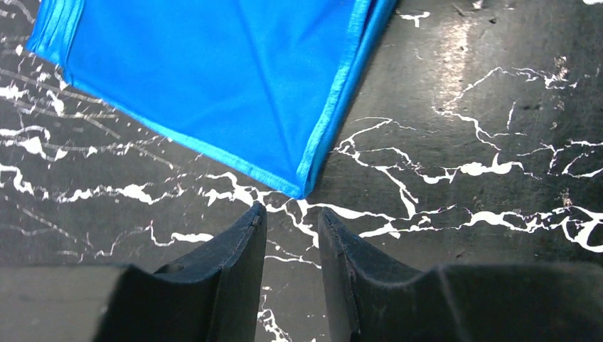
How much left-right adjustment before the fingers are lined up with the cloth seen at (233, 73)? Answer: To be in line with the cloth seen at (233, 73), the fingertips should slide 4.1 cm left.
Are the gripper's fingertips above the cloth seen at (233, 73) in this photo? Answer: No.
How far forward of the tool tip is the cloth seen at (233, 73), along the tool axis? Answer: The cloth seen at (233, 73) lies ahead of the gripper tips, along the gripper axis, by 10.9 cm.
